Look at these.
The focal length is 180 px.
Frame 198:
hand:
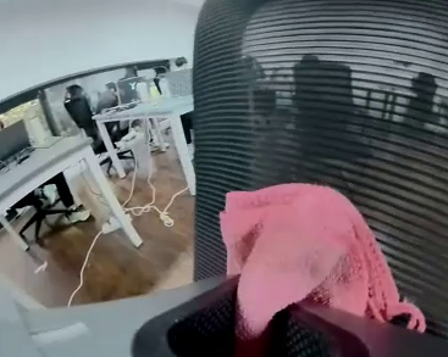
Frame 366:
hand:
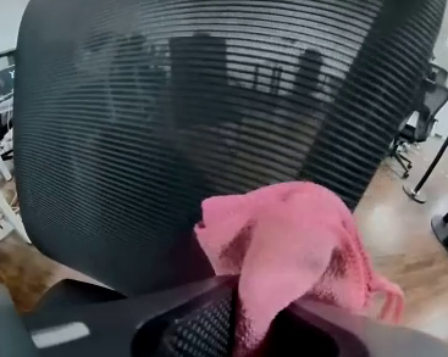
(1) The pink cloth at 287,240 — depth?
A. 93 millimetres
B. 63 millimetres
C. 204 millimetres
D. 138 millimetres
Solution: B
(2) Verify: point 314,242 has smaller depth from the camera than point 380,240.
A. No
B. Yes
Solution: B
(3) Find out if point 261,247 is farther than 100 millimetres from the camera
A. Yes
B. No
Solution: B
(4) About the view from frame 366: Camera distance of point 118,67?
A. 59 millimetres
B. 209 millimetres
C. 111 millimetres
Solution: C
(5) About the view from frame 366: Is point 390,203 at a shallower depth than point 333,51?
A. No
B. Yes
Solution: A
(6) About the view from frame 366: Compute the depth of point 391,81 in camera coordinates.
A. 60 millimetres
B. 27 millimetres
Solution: A
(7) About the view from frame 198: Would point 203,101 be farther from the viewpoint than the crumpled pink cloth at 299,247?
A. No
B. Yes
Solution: B
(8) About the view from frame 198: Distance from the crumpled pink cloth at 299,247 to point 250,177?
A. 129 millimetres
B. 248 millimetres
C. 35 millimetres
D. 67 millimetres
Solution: D
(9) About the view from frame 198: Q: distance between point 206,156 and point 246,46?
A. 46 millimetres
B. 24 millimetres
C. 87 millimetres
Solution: C
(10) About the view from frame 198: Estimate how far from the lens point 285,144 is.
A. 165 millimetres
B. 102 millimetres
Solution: B
